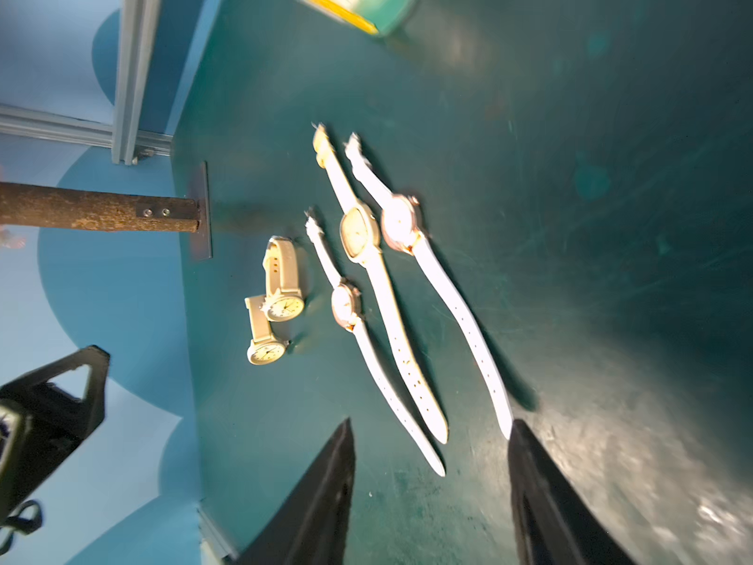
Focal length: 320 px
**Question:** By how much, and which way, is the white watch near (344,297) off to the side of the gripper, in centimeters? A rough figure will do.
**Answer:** I'd say 6 cm to the left.

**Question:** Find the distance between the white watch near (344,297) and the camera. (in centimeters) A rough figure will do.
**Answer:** Somewhere near 23 cm.

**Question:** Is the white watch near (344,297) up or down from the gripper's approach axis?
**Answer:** You'd move down.

